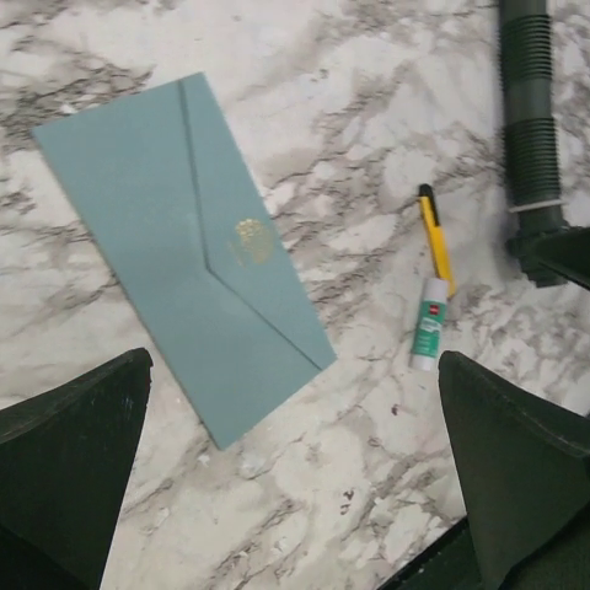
Question: What left-right shift would put the TCP in line with the envelope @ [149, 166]? Reply in plain English.
Answer: Measured sideways from the fingers, the position of the envelope is 9.4 cm left.

Question: how much further does the gripper need to advance to be level with the envelope
Reply in plain English.
Answer: For the fingertips to be even with the envelope, the arm must advance 16.7 cm.

Question: How far away from the fingertips is the glue stick? Reply in plain English.
Answer: Straight-line range from the fingertips to the glue stick: 30.5 cm.

